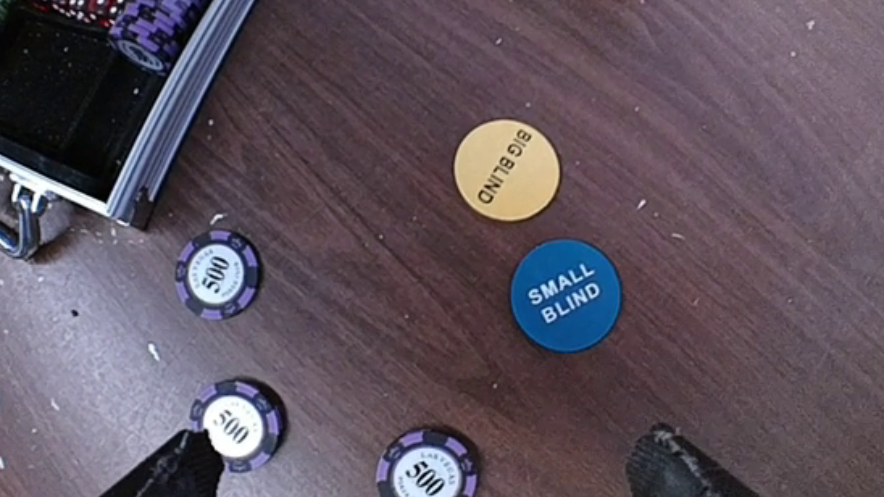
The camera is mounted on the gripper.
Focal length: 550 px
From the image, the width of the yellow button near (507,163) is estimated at 4.7 centimetres.
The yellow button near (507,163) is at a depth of 24.3 centimetres.
